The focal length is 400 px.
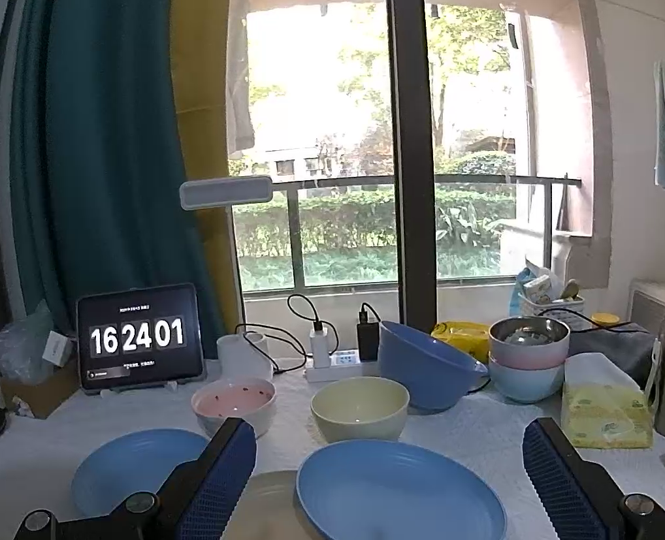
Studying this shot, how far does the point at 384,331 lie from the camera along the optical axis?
20.55 inches

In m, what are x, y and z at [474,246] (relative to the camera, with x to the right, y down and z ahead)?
(0.838, -0.150, 2.288)

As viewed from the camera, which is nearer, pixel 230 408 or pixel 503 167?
pixel 230 408

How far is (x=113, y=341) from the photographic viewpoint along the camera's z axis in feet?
2.154

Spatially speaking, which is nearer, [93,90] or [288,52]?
[93,90]

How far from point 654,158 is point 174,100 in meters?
2.574

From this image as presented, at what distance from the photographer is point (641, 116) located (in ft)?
5.926

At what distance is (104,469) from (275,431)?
24.3 cm

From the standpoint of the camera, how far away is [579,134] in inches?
77.92

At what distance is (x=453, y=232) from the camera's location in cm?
227.7

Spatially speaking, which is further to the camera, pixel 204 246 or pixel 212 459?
pixel 204 246

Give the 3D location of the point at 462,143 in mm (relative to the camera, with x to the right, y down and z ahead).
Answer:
(725, -740, 2151)

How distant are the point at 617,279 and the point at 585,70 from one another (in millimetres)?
1326

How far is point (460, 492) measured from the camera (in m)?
0.341

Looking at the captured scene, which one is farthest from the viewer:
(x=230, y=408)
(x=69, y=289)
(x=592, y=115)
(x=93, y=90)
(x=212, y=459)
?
(x=592, y=115)

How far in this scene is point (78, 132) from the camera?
2.093 feet

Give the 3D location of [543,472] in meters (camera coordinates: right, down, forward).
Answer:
(0.057, 0.055, 0.089)

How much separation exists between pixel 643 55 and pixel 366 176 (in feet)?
6.545

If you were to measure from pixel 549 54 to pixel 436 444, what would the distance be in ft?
7.870

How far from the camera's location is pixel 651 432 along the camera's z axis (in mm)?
330

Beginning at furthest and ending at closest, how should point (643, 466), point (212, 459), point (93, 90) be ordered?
point (93, 90) > point (643, 466) > point (212, 459)

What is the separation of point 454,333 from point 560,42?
2.249 m

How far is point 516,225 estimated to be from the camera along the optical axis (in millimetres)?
2234
